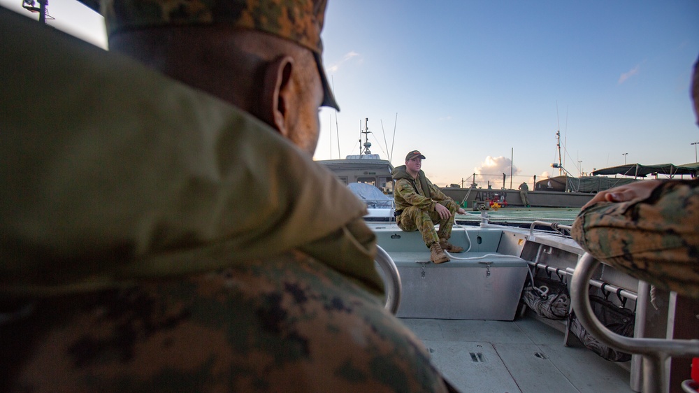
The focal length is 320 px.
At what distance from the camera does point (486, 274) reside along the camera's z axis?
3262 mm

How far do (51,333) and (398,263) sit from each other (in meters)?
3.18

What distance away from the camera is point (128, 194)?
0.92ft

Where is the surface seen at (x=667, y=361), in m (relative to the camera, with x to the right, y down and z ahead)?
(1.74, 0.91, 1.77)

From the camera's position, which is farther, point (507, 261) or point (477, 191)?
point (477, 191)

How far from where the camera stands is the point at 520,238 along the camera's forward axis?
363cm

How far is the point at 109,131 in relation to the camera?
281 millimetres

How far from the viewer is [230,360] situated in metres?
0.34

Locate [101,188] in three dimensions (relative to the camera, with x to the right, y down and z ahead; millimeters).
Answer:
(-208, -7, 271)

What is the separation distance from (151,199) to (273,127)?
0.24 metres

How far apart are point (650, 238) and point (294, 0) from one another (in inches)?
32.4

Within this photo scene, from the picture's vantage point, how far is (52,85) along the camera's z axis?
0.90ft

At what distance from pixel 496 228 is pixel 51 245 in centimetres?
455

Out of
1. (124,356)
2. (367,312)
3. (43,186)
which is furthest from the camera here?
(367,312)

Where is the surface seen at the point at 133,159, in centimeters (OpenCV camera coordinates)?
(-19, -3, 29)

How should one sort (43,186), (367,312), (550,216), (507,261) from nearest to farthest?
(43,186) → (367,312) → (507,261) → (550,216)

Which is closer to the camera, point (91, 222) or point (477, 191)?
point (91, 222)

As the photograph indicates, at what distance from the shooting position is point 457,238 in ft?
13.4

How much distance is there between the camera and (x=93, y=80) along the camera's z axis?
0.94 ft

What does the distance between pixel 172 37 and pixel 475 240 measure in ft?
13.5

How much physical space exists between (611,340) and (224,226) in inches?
46.5

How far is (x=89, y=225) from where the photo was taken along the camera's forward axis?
0.26 metres

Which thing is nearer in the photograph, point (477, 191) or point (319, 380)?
point (319, 380)
